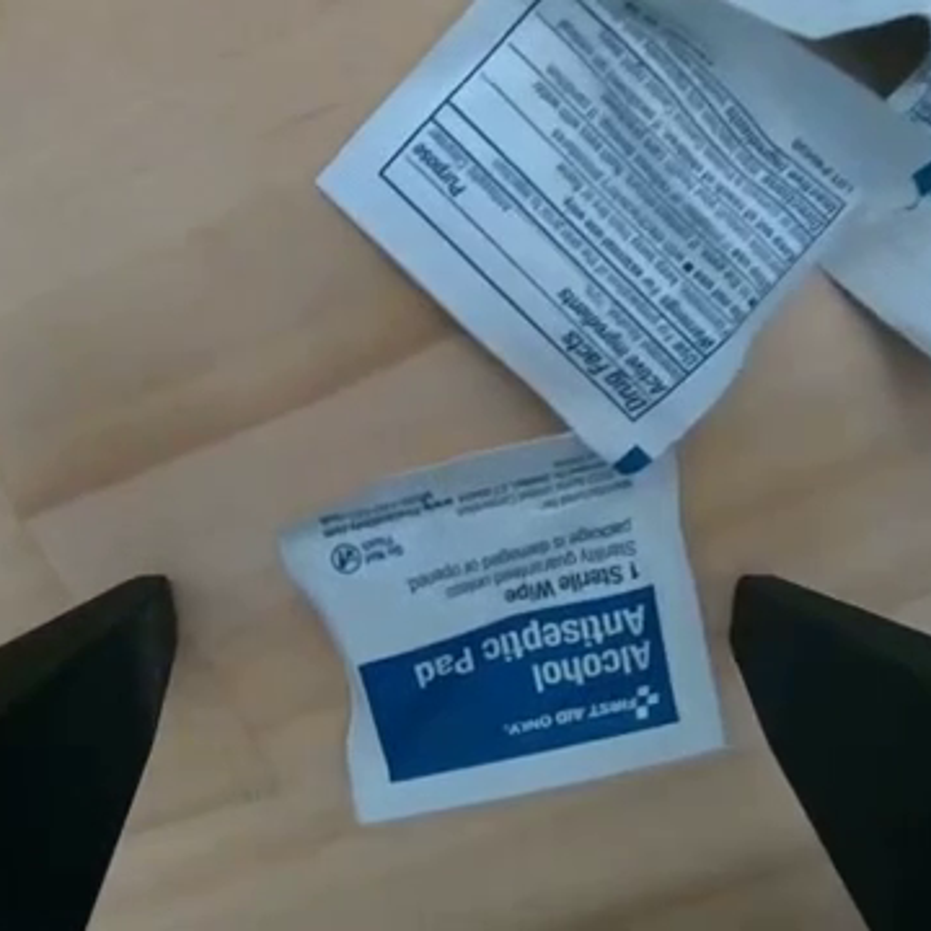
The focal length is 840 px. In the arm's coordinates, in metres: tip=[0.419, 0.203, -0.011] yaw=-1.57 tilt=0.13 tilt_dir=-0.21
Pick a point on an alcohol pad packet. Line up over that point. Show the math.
Alcohol pad packet: at (502, 629)
Going straight down, the gripper lands at: (465, 621)
Error right in the image ≈ 0.004 m
Error up in the image ≈ 0.002 m
Image right, in the arm's axes = (cos(yaw), sin(yaw)) = (cos(-1.57), sin(-1.57)) = (0.001, -1.000)
Image up, in the arm's axes = (-sin(yaw), cos(yaw)) = (1.000, 0.001)
Move = error right · image right + error up · image up = 0.004 · (0.001, -1.000) + 0.002 · (1.000, 0.001) = (0.002, -0.004) m
New position = tip + move = (0.419, 0.203) + (0.002, -0.004) = (0.421, 0.199) m
Distance to move = √(0.002² + (-0.004)²) = 0.004 m
Already lined up (within 0.02 m)? 0.004 < 0.02, so yes
